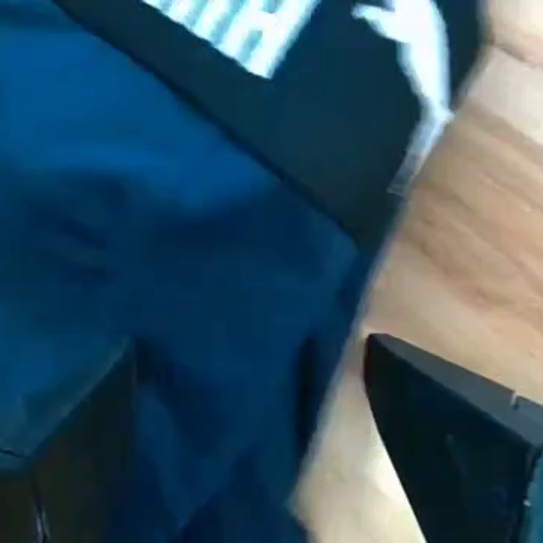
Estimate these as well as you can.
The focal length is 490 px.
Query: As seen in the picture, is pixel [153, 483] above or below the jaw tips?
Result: Below.
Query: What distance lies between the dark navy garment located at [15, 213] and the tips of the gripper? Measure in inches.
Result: 3.2 inches.
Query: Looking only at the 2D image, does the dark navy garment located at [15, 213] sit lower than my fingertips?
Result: No.
